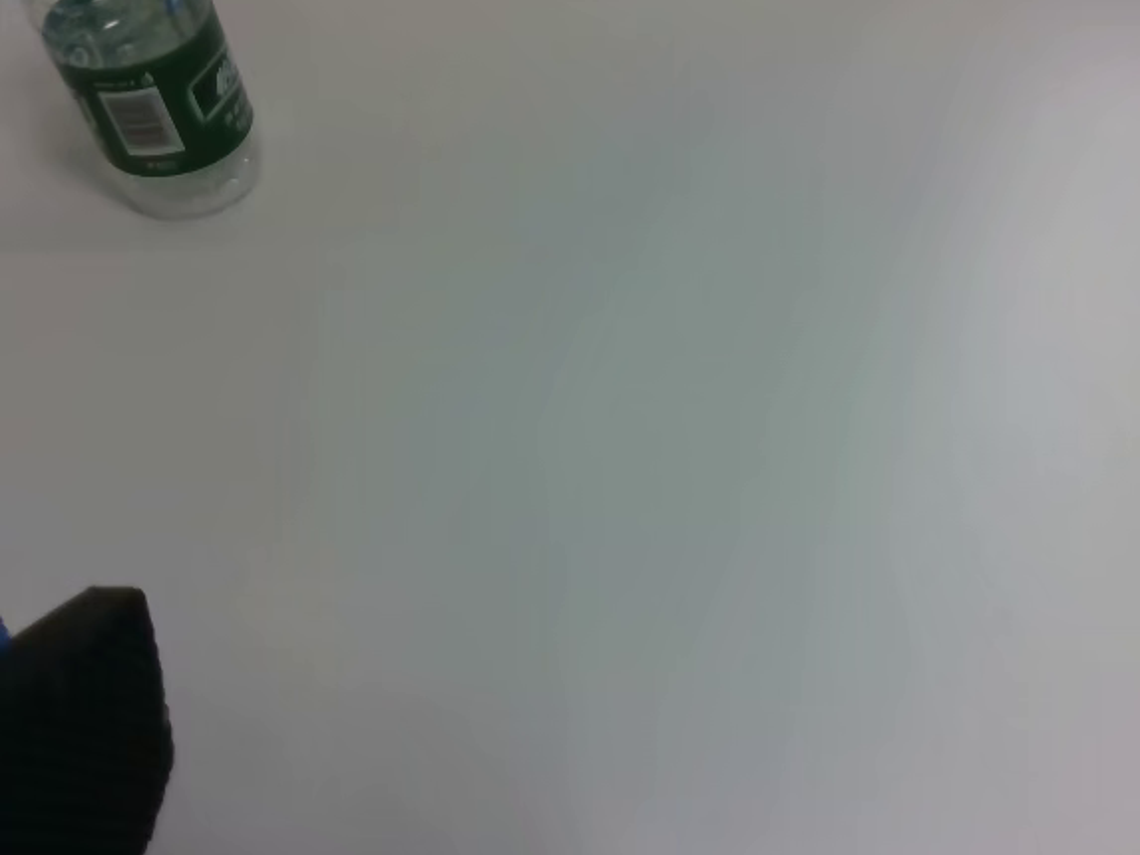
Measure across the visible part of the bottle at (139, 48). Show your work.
Actual size ≈ 5.4 cm
Edge pixels: (63, 79), (217, 18)
Apparent size = √((217 - 63)² + (79 - 18)²) = 166 px
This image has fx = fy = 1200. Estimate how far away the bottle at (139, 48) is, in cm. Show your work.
Depth = focal length × actual size / apparent size = 1200 × 5.4 / 166 = 39.0 cm
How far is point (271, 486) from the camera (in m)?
0.377
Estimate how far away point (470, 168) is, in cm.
46.5
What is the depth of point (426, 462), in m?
0.381
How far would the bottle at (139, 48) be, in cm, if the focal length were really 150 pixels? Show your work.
Depth = focal length × actual size / apparent size = 150 × 5.4 / 166 = 4.9 cm
